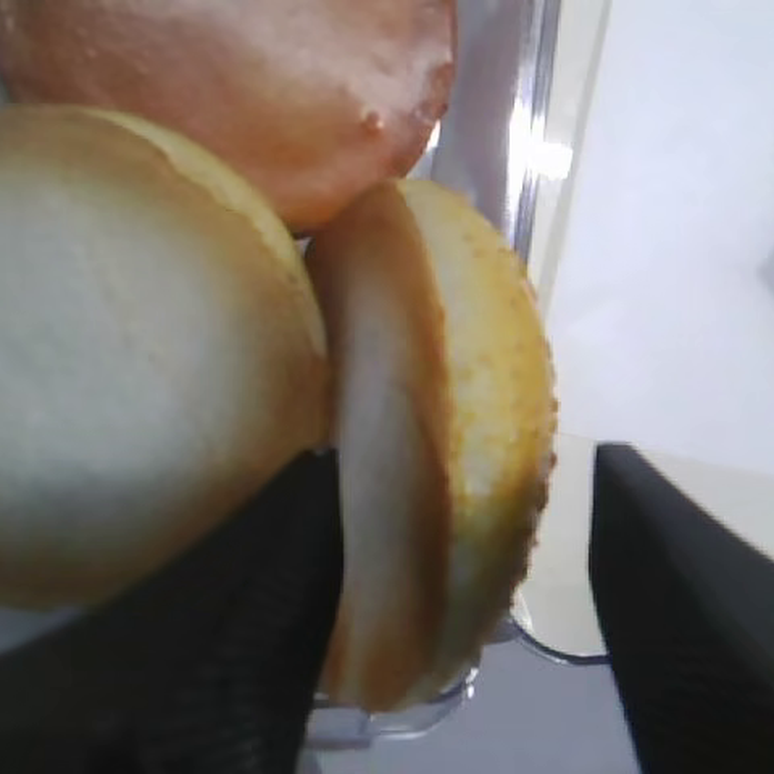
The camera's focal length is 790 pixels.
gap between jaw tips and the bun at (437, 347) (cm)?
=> 3.1 centimeters, roughly.
